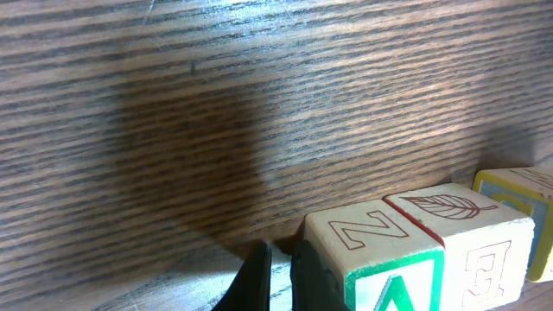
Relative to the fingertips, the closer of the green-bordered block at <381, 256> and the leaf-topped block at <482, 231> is the green-bordered block.
